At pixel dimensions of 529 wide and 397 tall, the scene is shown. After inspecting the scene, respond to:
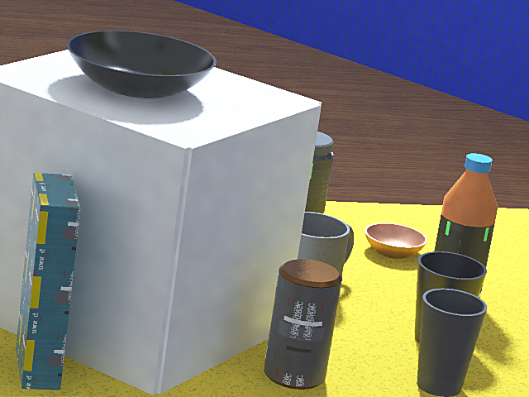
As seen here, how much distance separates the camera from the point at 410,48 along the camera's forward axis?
235.28 inches

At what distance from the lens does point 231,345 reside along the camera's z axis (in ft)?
6.319

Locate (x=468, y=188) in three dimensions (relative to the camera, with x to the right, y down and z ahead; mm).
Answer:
(235, -11, 2097)

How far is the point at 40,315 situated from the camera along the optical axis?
69.90 inches

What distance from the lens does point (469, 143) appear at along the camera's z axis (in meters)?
5.458

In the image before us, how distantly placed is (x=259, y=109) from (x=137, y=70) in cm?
14.7

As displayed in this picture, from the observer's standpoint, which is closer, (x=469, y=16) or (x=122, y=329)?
(x=122, y=329)

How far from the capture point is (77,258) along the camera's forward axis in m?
1.844

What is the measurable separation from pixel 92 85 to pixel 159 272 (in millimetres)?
225

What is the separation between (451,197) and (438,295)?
206 mm

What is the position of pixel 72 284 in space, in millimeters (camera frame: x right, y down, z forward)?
(-196, 88, 1856)

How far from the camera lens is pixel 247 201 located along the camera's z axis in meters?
1.862

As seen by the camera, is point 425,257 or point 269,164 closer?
point 269,164

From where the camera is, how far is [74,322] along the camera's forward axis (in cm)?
186.5

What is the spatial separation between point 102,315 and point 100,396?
8.5cm

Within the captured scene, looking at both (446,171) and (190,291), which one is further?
(446,171)

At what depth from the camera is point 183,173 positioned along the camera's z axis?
68.80 inches
